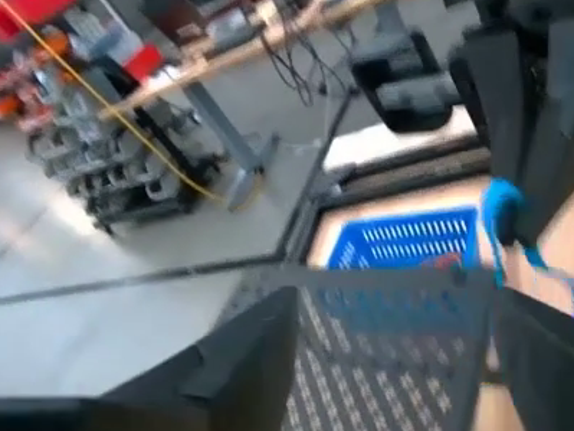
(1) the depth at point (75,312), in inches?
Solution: approximately 114.9 inches
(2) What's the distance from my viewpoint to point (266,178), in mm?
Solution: approximately 2794 millimetres
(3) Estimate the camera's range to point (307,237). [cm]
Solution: approximately 61.2 centimetres
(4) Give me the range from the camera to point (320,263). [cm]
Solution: approximately 58.0 centimetres
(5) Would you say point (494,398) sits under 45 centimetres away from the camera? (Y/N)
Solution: Y
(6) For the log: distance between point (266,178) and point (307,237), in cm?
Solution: approximately 220.0 centimetres
